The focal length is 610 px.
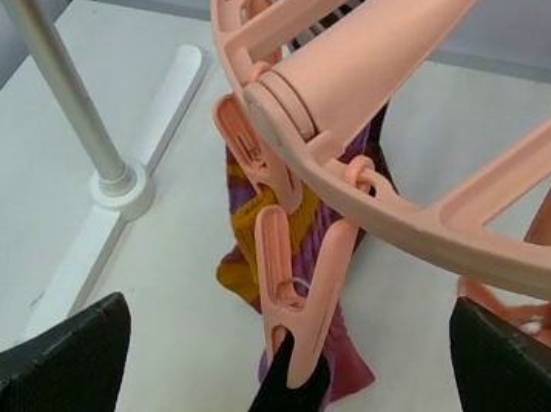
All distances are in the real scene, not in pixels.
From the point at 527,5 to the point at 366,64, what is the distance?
18.87 inches

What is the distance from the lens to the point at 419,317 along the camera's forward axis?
0.486m

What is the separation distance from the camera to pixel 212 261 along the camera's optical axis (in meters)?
0.543

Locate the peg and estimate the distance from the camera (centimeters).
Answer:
(327, 281), 17.2 centimeters

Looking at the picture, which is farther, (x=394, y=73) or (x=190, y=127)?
(x=190, y=127)

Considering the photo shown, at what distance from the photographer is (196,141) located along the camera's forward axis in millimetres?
620

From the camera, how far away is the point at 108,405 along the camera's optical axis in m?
0.132

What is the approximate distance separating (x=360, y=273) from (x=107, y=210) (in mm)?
238

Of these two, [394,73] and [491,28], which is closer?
[394,73]

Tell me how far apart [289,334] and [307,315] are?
0.013 metres

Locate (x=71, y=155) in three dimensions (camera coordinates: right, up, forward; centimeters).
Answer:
(-21.0, 5.2, 63.4)

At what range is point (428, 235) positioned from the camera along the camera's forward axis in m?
0.136

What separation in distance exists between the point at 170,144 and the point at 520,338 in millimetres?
541

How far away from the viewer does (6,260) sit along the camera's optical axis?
1.885 feet

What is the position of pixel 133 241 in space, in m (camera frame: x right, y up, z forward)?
(-0.132, -0.033, 0.566)

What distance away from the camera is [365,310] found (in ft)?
1.625

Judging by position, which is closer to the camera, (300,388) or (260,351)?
(300,388)

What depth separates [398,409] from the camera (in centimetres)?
44.9
